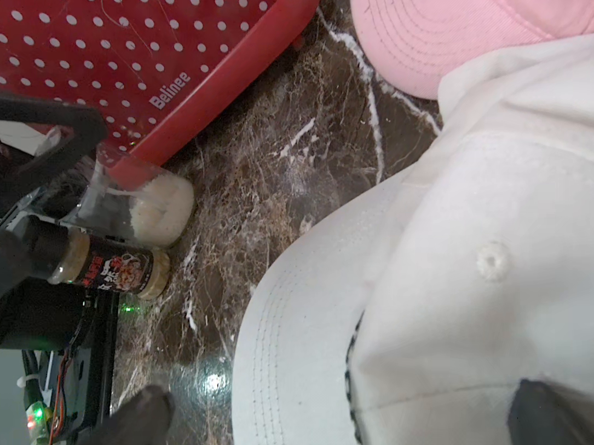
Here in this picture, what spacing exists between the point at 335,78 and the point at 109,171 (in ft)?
0.615

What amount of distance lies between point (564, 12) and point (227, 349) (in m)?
0.260

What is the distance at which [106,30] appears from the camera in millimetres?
281

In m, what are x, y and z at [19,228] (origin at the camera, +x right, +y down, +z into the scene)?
(-0.187, 0.002, 0.280)

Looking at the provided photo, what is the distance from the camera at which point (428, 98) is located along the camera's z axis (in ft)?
0.669

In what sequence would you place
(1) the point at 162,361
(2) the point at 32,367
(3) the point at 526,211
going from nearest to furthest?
(3) the point at 526,211 < (1) the point at 162,361 < (2) the point at 32,367

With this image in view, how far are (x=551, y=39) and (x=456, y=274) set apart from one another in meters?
0.109

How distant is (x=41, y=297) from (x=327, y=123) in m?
0.299

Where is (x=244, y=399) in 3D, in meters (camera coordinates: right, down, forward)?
(-0.025, 0.085, 0.204)

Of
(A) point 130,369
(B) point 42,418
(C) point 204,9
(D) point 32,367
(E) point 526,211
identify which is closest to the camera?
(E) point 526,211

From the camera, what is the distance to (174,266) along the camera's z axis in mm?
342

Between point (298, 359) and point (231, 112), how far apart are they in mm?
241

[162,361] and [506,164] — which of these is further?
[162,361]

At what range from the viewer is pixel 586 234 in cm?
8.3

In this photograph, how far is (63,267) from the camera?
0.290 meters

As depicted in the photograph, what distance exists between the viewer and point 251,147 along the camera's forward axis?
317 mm

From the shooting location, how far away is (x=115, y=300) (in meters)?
0.394

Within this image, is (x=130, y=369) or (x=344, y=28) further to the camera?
(x=130, y=369)

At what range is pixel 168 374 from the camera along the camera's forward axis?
304 mm

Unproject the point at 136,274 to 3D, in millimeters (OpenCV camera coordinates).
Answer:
(-128, 38, 323)

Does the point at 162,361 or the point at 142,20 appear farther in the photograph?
the point at 162,361

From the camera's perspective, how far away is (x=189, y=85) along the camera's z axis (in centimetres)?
31.8
